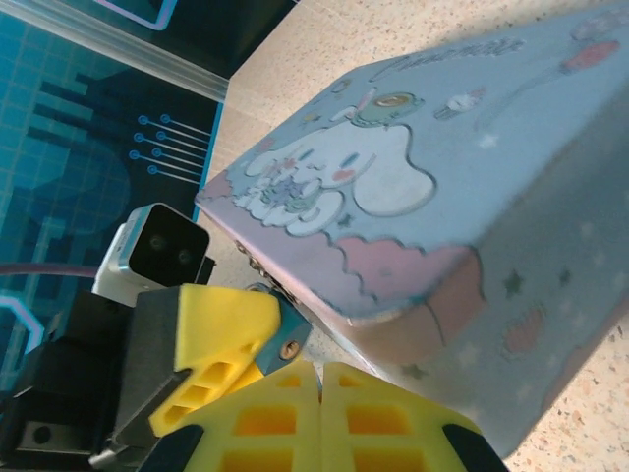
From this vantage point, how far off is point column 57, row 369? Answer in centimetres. 14.9 centimeters
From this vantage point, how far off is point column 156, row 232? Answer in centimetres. 20.6 centimeters
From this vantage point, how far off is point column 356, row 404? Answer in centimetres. 7.1 centimeters
